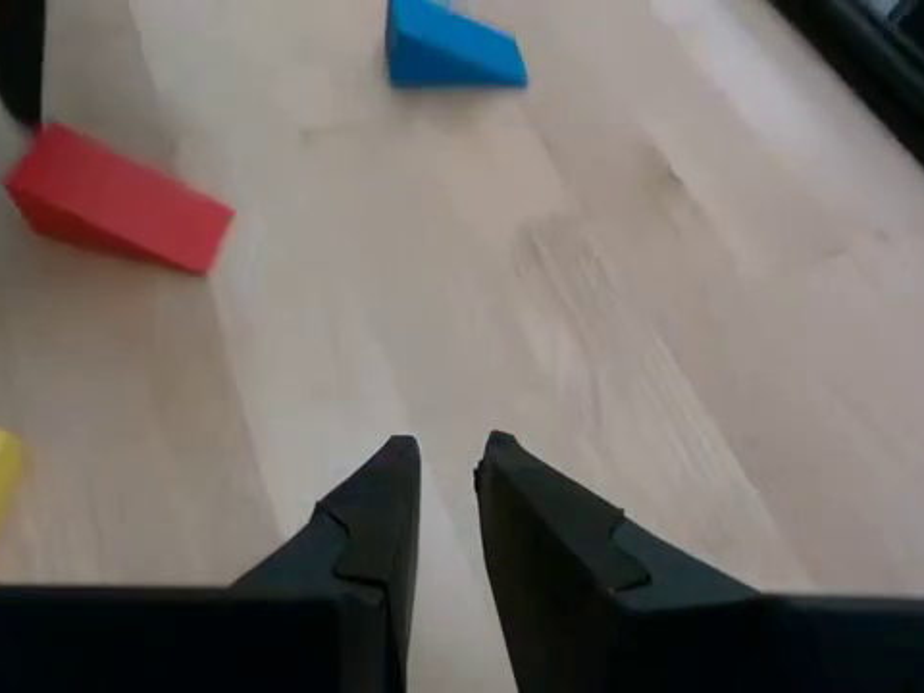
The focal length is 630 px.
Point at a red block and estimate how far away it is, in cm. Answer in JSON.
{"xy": [97, 201], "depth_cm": 19.8}
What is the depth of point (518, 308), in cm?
21.5
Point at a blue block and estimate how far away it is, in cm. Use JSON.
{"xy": [449, 51], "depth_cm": 24.8}
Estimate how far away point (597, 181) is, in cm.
24.6
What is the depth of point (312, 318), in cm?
20.6
